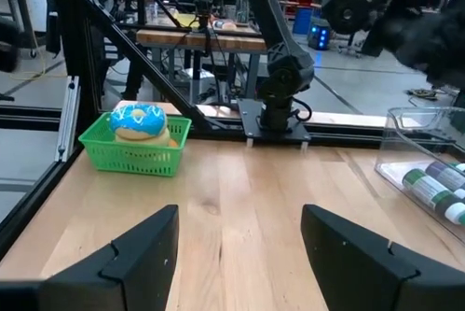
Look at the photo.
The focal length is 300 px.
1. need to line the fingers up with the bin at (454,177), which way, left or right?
right
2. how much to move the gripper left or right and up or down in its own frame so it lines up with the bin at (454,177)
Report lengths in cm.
right: 29.9, down: 9.7
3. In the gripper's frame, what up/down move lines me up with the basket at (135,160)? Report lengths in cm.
down: 9.2
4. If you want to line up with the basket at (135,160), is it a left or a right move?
left
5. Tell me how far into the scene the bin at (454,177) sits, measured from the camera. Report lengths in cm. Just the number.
39.1
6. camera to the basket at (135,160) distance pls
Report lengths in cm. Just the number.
43.9
